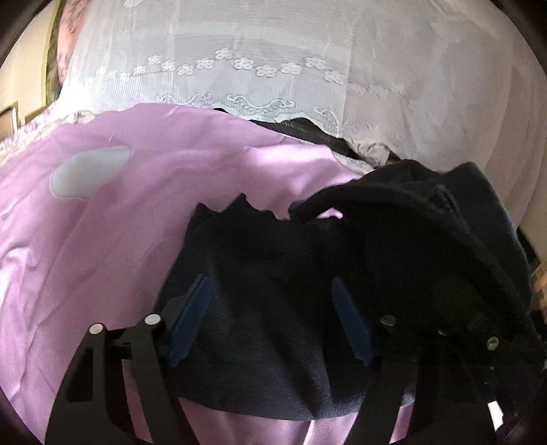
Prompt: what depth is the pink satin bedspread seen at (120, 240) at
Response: 16 centimetres

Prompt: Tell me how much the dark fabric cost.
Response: Can't tell from the photo.

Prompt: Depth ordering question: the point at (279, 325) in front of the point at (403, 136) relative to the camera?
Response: Yep

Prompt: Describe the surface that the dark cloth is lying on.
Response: The dark cloth is lying on a smooth, pink fabric cover that looks like bedding.

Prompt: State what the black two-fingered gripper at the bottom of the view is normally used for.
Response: It is normally used for grasping and moving objects.

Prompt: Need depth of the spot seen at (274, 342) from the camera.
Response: 14 centimetres

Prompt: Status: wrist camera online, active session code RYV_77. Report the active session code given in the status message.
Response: The active session code is RYV_77.

